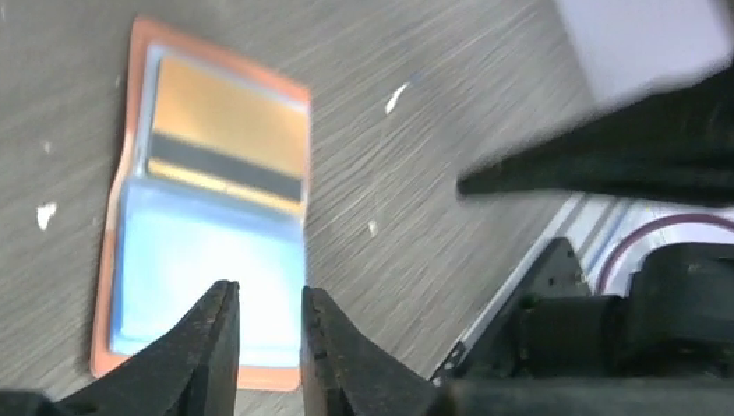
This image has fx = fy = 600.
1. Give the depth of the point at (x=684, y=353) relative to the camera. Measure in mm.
335 mm
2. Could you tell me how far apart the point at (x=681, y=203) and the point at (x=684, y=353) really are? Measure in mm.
175 mm
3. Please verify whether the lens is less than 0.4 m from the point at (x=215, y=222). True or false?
True
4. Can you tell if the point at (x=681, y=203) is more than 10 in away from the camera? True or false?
False
